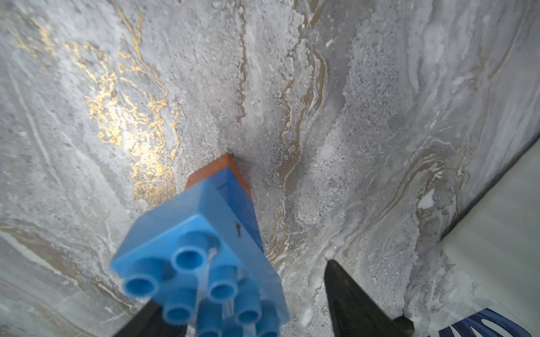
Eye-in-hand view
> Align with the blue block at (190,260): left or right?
For the blue block at (190,260), it's left.
